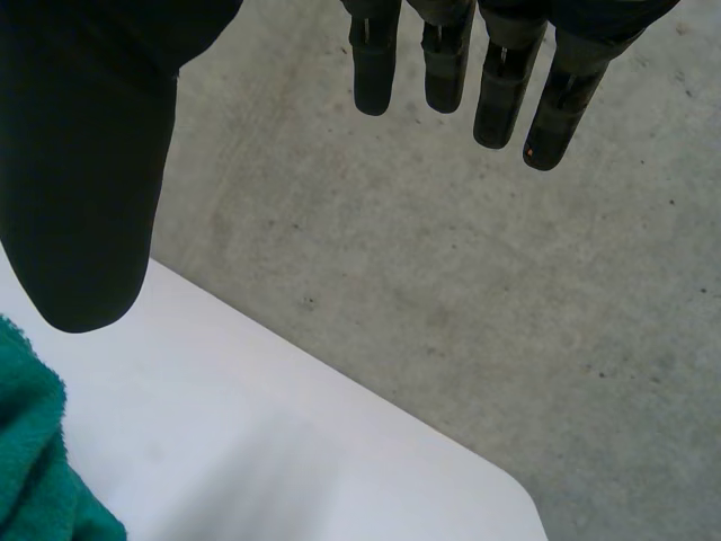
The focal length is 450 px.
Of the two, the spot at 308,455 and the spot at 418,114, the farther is the spot at 418,114.
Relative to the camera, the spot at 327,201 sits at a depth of 27 in.
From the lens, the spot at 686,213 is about 24 in away.
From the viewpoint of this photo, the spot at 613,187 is 24 in away.
